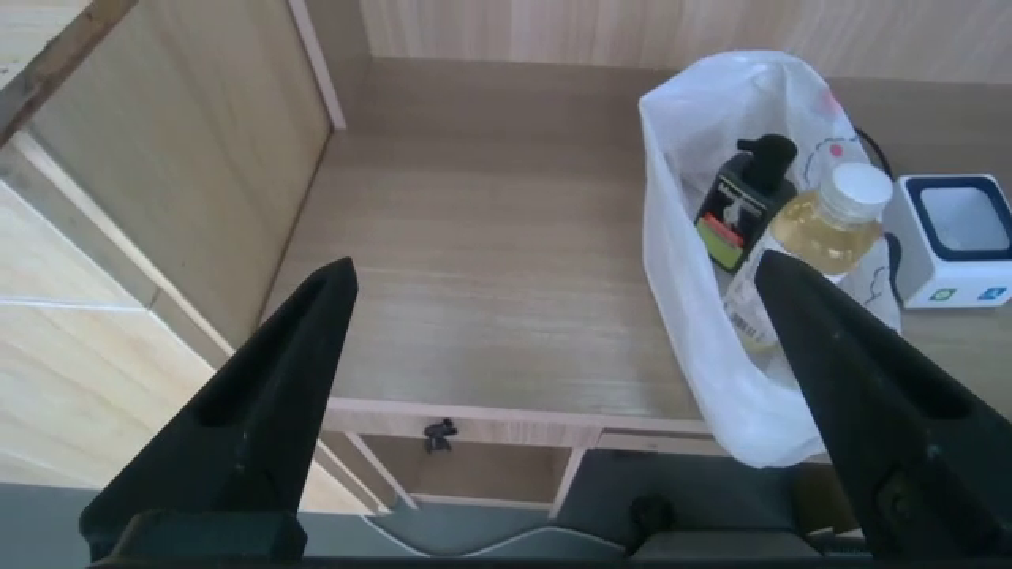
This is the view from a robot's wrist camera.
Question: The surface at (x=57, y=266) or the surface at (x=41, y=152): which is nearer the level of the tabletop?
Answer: the surface at (x=57, y=266)

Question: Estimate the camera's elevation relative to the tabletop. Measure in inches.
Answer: 16.1 inches

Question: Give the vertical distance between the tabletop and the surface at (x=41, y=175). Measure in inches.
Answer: 8.5 inches

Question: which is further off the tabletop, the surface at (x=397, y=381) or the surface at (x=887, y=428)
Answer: the surface at (x=887, y=428)

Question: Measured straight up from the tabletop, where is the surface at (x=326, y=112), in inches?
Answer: 0.9 inches

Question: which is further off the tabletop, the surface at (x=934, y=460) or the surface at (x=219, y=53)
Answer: the surface at (x=934, y=460)

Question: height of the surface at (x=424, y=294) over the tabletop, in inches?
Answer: 0.0 inches

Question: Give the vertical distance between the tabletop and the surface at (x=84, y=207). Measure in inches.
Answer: 7.4 inches

